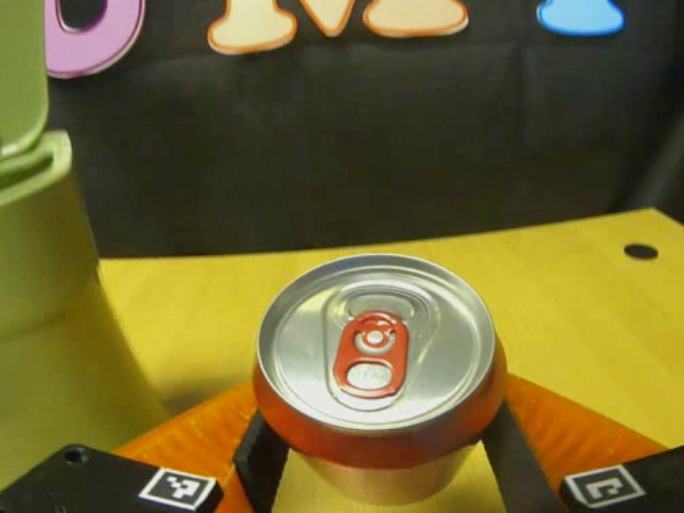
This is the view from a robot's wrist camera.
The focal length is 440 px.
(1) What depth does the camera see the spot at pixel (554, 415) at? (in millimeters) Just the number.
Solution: 106
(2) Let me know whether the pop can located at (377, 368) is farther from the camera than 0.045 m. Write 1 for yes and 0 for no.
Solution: 1
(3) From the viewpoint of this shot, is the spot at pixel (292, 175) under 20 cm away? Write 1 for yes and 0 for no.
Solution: 0
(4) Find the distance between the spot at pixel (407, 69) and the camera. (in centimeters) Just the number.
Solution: 51.8
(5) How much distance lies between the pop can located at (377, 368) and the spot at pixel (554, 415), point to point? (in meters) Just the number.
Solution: 0.055
